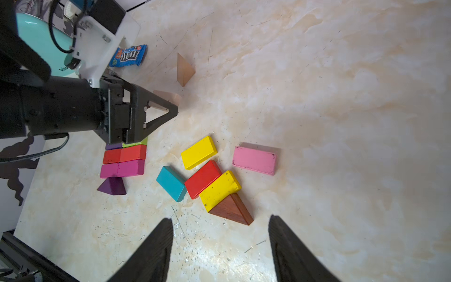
Can you confirm the loose blocks lies to the right of the end effector? Return a boolean. False
Along the approach direction, how far is the loose blocks past the fingertips, in cm? Digits only. 13.5
